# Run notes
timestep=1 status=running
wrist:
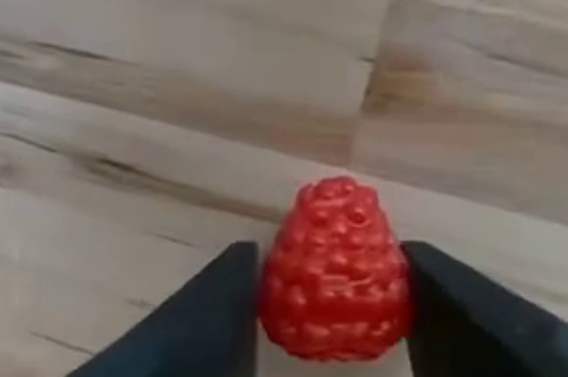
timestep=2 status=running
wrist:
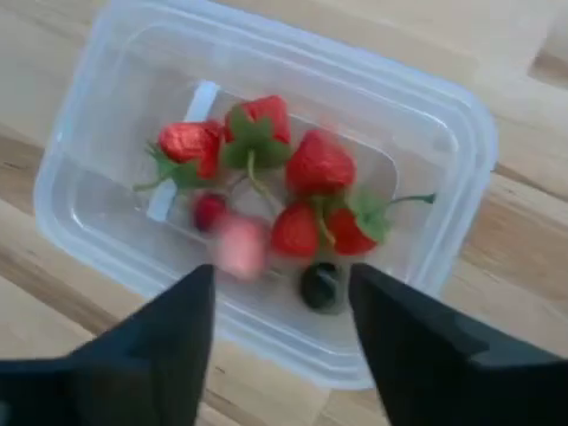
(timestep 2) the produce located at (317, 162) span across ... 30 millimeters
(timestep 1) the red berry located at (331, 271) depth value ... 88 millimeters
